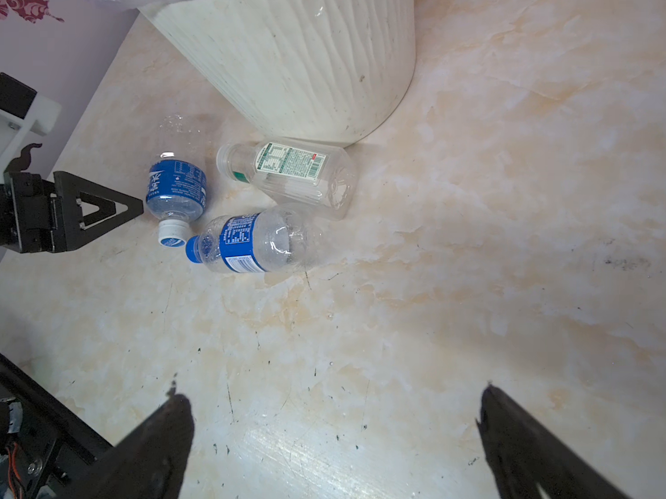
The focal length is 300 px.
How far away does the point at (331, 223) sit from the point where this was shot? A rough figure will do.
The depth is 0.32 m.

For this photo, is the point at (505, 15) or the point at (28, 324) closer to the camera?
The point at (505, 15), by the look of it.

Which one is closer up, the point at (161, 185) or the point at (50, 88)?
That's the point at (161, 185).

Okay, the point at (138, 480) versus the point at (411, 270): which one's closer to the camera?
Going with the point at (138, 480).

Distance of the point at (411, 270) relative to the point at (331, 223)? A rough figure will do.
Best guess: 0.09 m.

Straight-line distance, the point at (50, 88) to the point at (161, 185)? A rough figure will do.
That's roughly 0.50 m.

